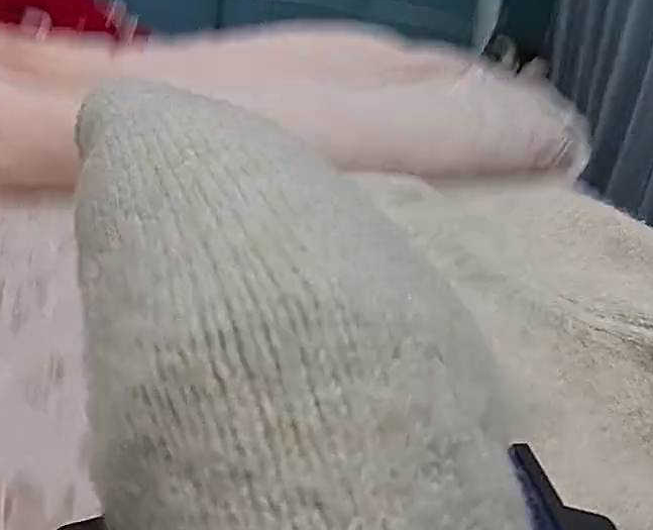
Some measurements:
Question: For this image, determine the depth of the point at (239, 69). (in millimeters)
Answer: 1259 mm.

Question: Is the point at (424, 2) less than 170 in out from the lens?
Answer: yes

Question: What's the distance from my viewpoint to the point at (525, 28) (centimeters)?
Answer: Maybe 229.2 cm.

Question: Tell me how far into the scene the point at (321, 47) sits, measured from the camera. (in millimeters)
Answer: It's about 1447 mm away.

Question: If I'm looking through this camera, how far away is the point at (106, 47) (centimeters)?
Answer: 119.7 cm, roughly.

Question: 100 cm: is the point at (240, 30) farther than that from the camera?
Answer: yes

